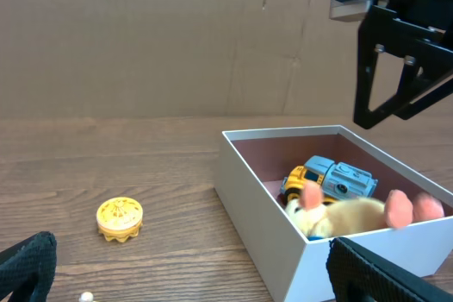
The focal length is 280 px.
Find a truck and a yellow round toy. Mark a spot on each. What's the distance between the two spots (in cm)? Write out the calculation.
Truck: pixel (346, 182), depth ≈ 33.1 cm
Yellow round toy: pixel (121, 210), depth ≈ 31.8 cm
Gap across the image ≈ 26.6 cm
Depth gap = 33.1 - 31.8 = 1.3 cm
Total distance = √(gap across the image² + depth gap²) = √(26.6² + 1.3²) = 26.6 cm
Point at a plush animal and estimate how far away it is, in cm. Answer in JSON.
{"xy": [360, 215], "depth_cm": 28.4}
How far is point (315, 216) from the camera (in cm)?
30.7
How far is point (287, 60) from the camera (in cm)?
61.3
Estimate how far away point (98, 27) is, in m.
0.509
